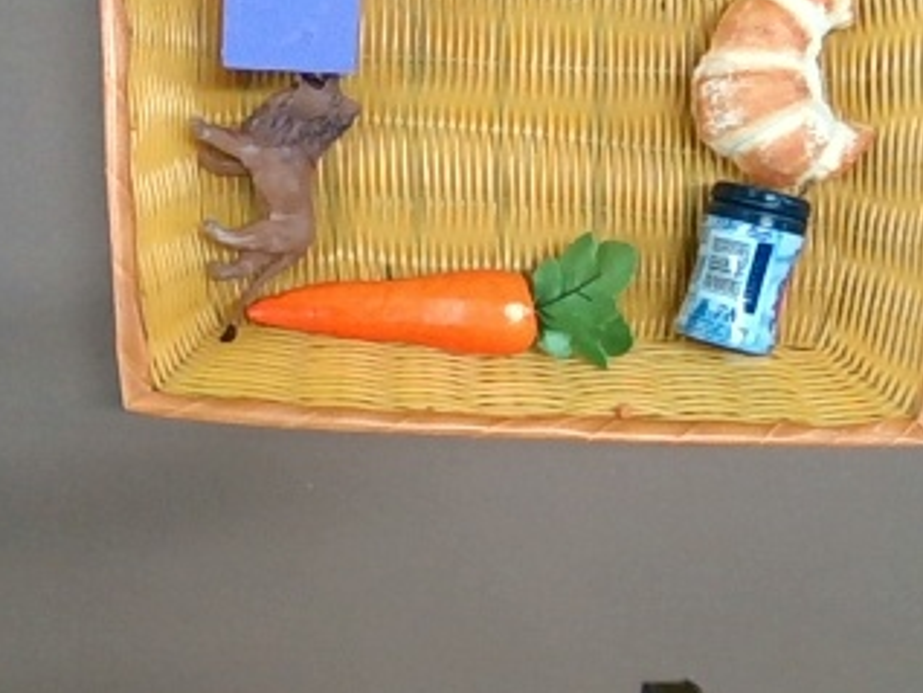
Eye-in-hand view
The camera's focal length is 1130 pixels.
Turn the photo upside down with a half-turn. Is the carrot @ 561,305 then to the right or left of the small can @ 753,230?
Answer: Right.
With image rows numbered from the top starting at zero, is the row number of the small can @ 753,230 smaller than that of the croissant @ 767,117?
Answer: No.
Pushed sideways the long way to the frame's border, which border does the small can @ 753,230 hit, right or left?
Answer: Left.
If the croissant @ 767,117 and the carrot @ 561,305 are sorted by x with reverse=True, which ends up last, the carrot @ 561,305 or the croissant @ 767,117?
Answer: The carrot.
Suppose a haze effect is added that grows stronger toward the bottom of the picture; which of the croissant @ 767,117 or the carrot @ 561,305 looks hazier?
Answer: The carrot.
